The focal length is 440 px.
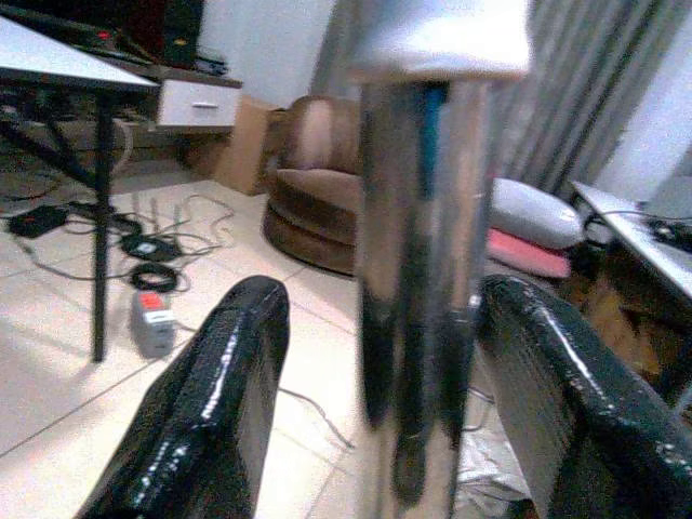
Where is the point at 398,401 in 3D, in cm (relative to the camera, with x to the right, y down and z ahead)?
(1.0, 2.8, 8.3)

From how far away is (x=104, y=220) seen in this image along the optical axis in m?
0.95

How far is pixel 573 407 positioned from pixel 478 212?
0.03 meters

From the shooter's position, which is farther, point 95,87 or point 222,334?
point 95,87

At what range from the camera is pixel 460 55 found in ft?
0.20

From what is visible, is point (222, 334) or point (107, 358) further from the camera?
point (107, 358)

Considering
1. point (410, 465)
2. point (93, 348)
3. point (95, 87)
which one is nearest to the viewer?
point (410, 465)

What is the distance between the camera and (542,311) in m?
0.08

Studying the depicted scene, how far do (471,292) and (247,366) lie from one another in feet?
0.13

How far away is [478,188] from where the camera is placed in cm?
6.9

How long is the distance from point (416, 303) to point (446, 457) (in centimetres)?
3.6

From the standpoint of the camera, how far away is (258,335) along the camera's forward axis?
76 mm

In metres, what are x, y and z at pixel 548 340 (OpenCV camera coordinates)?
(0.034, 0.014, 0.074)

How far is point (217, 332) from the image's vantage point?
0.232ft

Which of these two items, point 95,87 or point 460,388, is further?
point 95,87

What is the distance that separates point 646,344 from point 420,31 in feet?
3.36

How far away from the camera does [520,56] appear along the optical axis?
0.233 ft

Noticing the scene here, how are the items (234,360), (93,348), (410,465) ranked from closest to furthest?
(234,360), (410,465), (93,348)

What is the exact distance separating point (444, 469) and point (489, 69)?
3.00 inches

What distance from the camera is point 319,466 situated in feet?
3.29

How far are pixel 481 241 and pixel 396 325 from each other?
21 millimetres

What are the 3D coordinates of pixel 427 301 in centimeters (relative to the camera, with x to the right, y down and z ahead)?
(1.4, 0.8, 7.5)

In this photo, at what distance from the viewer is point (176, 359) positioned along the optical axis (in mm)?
68
